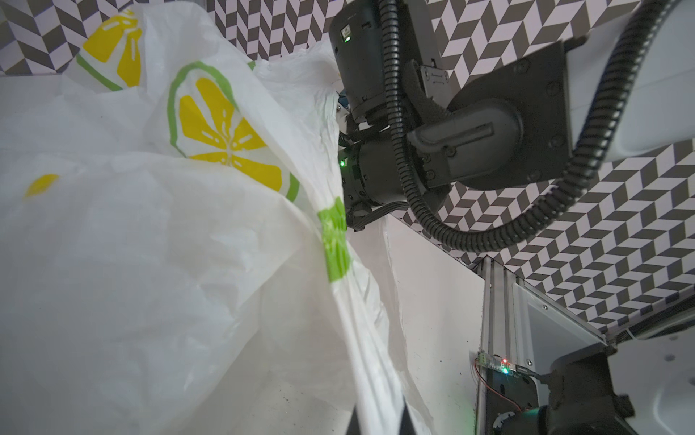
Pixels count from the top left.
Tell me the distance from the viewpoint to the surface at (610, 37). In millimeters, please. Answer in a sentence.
Along the camera's viewing axis, the surface at (610, 37) is 102 mm out.
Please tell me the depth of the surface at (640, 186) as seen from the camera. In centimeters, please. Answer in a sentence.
In this image, the depth of the surface at (640, 186) is roughly 36.5 cm.
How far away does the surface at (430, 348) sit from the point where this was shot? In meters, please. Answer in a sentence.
The camera sees the surface at (430, 348) at a depth of 0.312 m.
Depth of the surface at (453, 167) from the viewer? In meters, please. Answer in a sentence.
The z-distance from the camera to the surface at (453, 167) is 0.147 m.
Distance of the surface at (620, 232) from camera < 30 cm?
no
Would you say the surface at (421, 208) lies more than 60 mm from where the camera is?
yes
